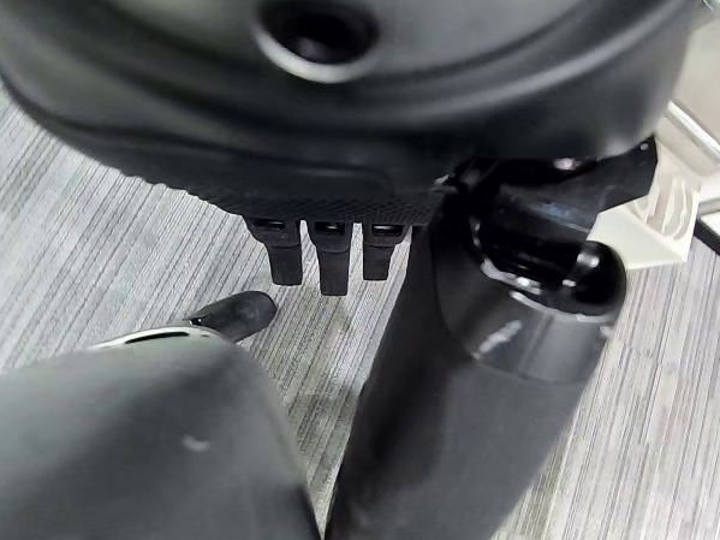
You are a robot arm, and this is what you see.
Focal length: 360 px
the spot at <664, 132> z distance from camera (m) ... 0.73
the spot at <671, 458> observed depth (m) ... 0.89
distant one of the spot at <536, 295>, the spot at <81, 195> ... spot at <81, 195>
